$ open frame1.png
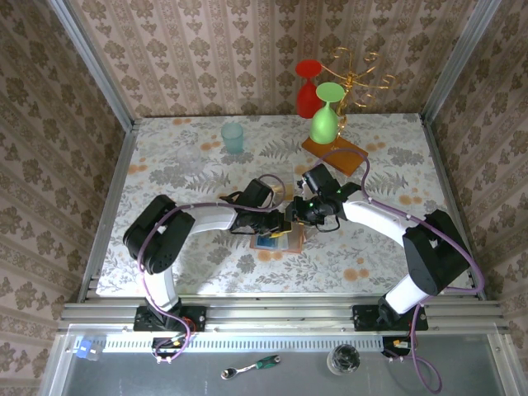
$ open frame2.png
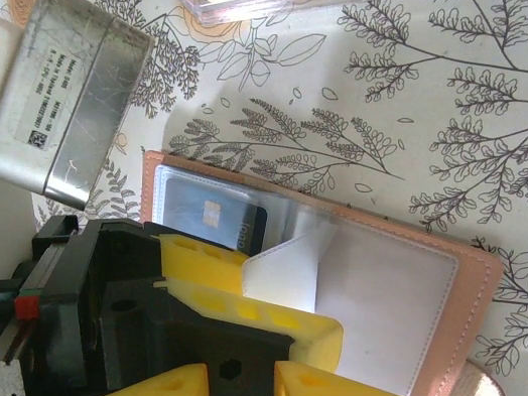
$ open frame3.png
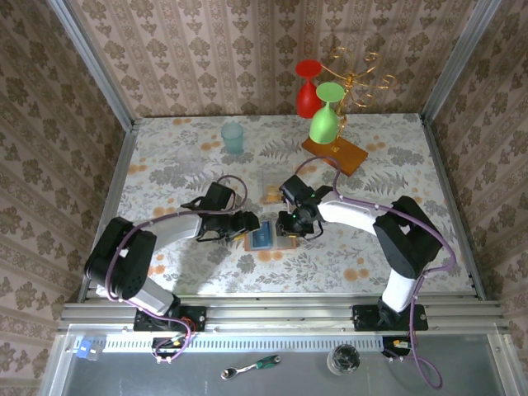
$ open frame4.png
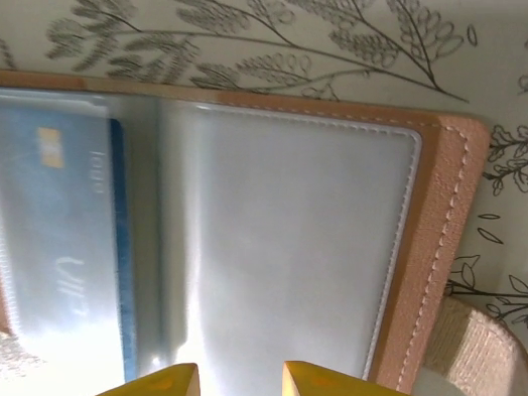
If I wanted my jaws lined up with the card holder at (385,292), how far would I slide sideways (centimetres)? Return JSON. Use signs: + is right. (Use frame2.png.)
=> {"right_cm": 5.6}
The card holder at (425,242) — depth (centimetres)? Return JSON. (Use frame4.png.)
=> {"result_cm": 8.7}
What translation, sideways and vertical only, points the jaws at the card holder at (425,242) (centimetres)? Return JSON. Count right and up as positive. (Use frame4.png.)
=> {"right_cm": 4.1, "up_cm": 3.3}
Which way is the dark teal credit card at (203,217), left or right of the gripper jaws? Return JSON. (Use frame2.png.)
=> {"result": "left"}
